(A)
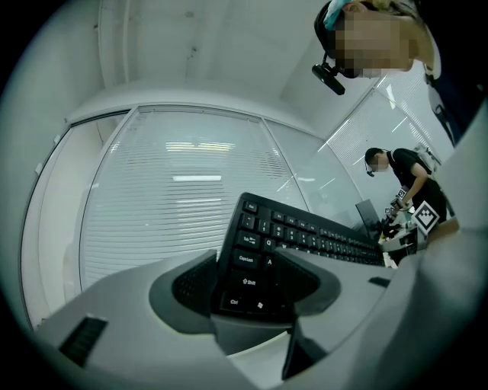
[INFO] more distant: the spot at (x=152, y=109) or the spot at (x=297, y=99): spot at (x=297, y=99)
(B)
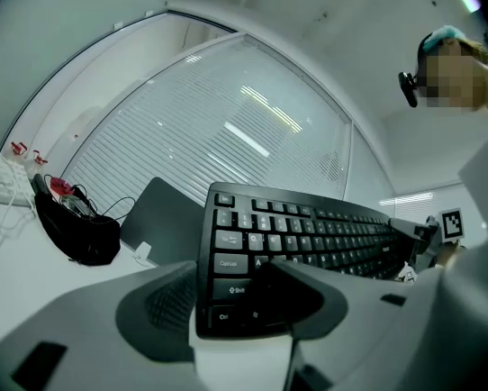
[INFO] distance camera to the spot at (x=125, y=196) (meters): 0.354
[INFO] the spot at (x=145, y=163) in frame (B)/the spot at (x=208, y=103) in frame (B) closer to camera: spot at (x=145, y=163) in frame (B)
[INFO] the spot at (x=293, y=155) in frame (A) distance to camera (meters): 0.935
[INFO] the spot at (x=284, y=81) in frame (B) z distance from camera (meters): 0.783
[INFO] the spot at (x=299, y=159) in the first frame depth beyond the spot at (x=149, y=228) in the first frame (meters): 0.573
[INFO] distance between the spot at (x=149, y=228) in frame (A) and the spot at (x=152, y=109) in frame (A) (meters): 1.029
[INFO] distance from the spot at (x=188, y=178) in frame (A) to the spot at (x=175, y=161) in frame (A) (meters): 0.133
